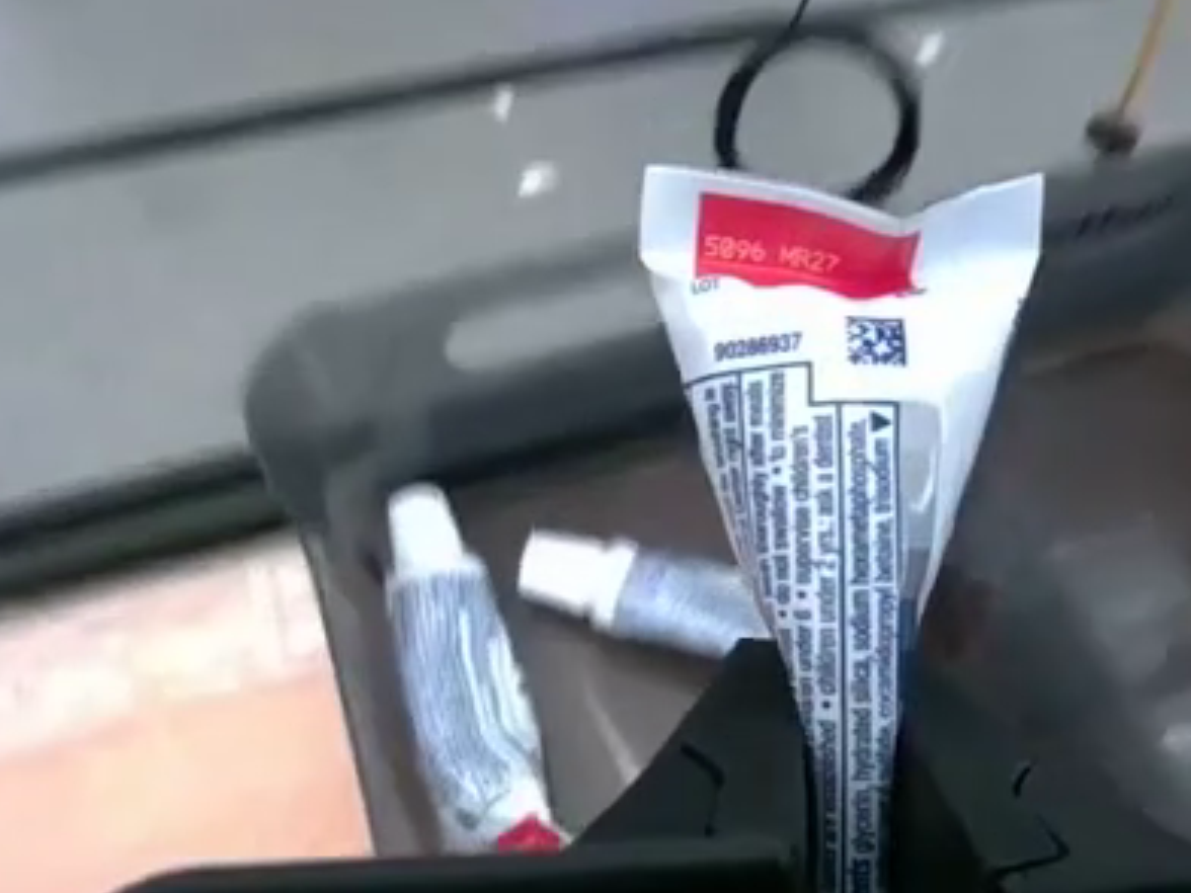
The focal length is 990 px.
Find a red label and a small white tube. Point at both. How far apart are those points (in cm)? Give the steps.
Red label: at (767, 241), depth ≈ 9.4 cm
Small white tube: at (663, 599), depth ≈ 24.7 cm
Gap across the image ≈ 5.5 cm
Depth gap = 24.7 - 9.4 = 15.3 cm
Distance = √(gap across the image² + depth gap²) = √(5.5² + 15.3²) = 16.3 cm
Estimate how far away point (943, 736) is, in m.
0.078
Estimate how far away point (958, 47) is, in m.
1.612
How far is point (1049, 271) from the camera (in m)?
0.272
